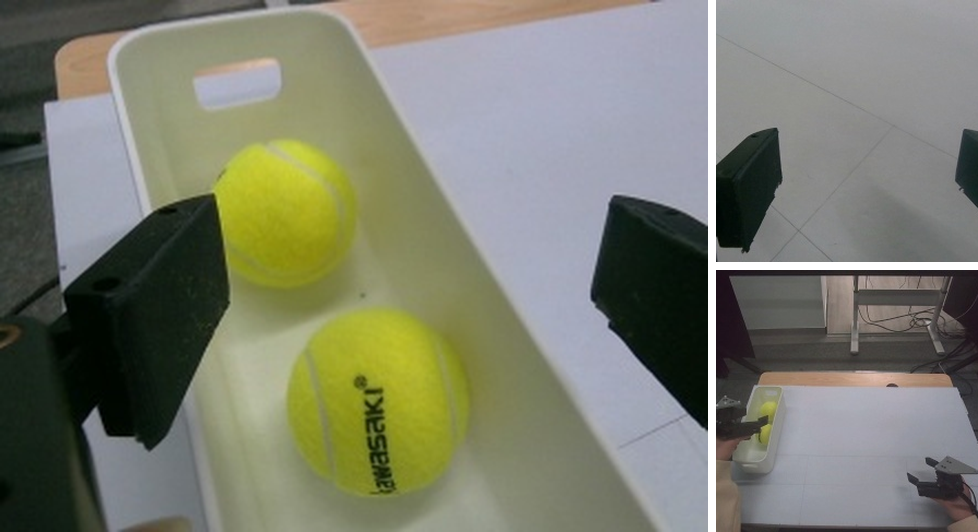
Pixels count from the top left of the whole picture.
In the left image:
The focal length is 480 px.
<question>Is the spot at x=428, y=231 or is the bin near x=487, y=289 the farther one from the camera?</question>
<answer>spot at x=428, y=231</answer>
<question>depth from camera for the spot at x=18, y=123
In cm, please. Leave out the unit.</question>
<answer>127.3</answer>
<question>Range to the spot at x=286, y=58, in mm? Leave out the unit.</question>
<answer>226</answer>
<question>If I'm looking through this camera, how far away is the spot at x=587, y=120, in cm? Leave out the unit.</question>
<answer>32.5</answer>
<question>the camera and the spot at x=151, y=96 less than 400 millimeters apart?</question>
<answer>yes</answer>
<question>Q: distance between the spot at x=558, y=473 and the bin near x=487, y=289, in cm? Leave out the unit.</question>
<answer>5.8</answer>
